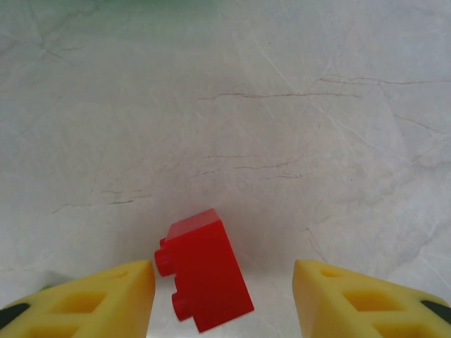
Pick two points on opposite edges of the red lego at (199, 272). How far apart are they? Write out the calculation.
Actual span ≈ 2.0 cm
Edge pixels: (175, 282), (236, 259)
Span in the image = √((236 − 175)² + (282 − 259)²) = 65 px
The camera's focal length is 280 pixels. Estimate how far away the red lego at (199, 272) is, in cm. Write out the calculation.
Distance from the camera = focal length × actual span ÷ span in the image = 280 × 2.0 ÷ 65 = 8.6 cm
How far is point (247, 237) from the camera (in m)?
0.12
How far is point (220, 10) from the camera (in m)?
0.12
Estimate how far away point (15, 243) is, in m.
0.11
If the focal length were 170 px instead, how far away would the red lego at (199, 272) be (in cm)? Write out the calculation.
Distance from the camera = focal length × actual span ÷ span in the image = 170 × 2.0 ÷ 65 = 5.2 cm
